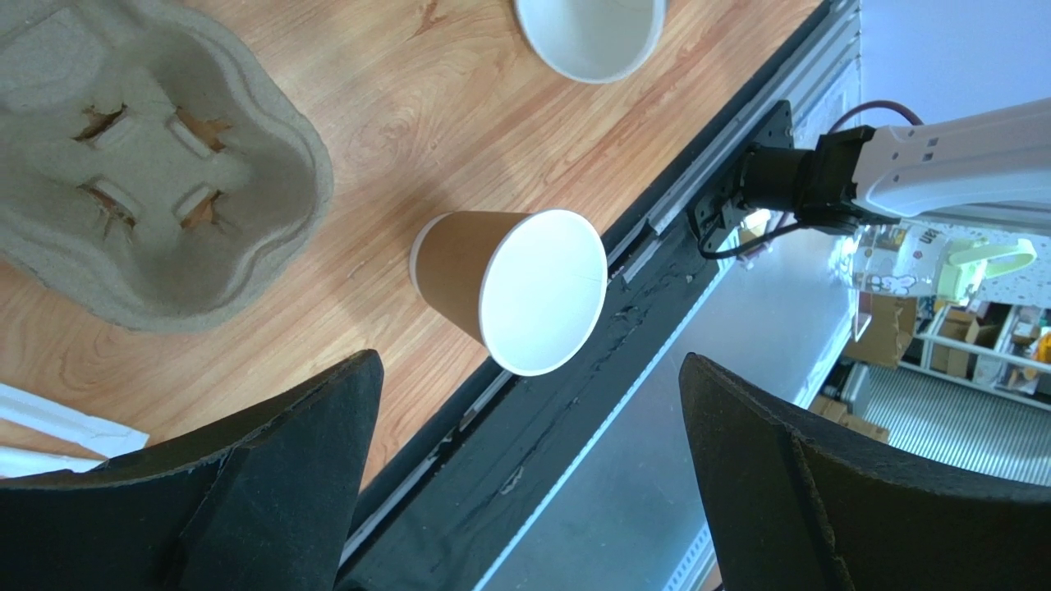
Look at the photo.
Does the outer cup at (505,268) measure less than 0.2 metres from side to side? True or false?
true
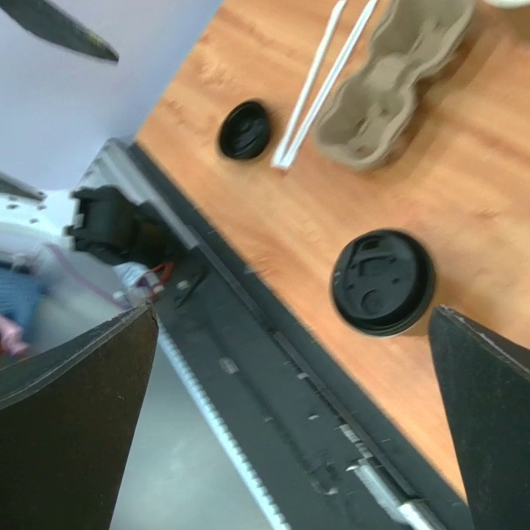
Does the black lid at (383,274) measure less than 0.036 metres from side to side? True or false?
false
